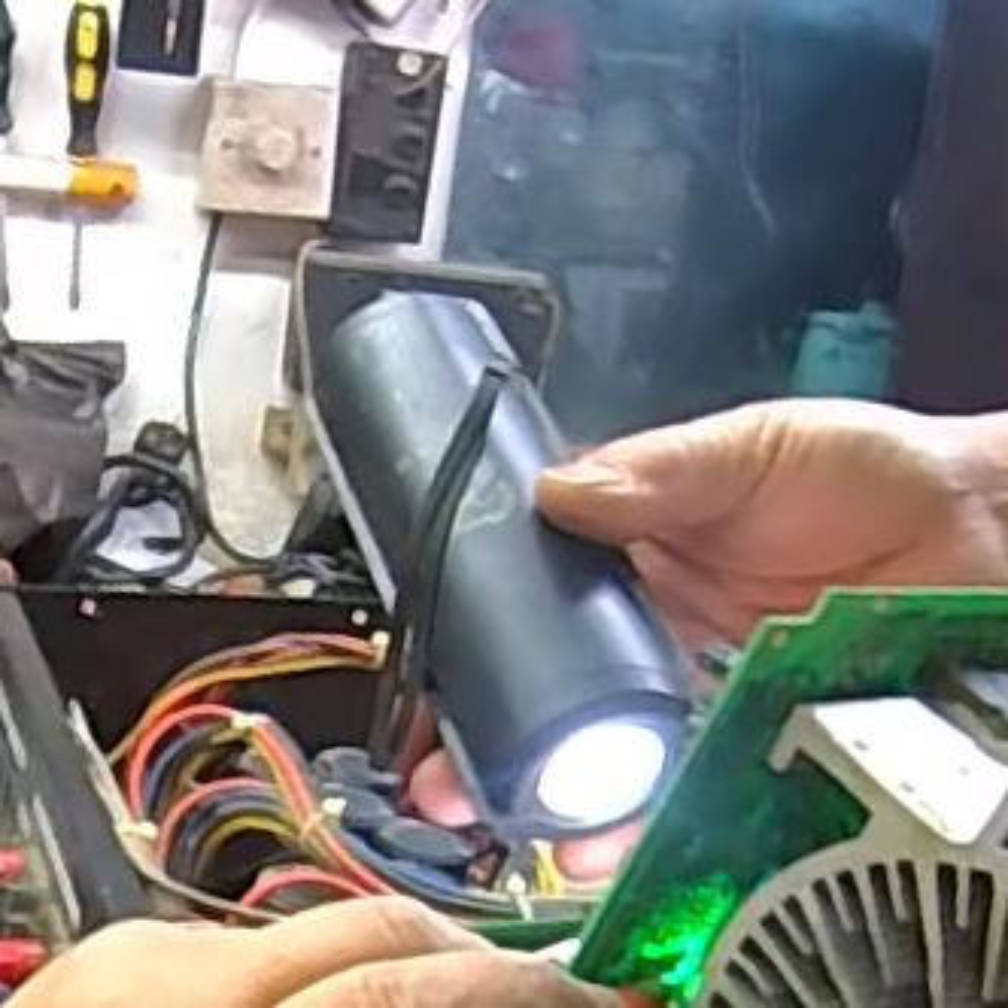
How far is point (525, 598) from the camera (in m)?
0.393
